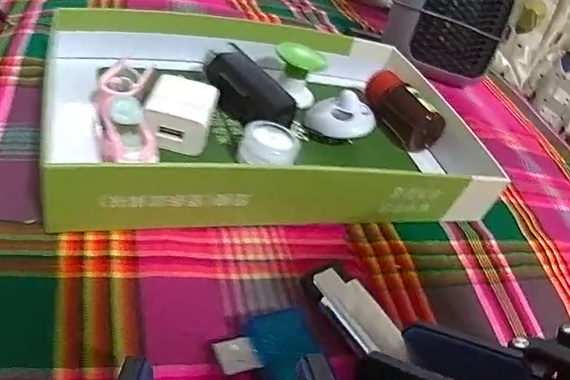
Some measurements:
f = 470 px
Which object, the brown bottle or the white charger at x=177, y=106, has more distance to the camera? the brown bottle
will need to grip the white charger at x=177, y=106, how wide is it 0.032 m
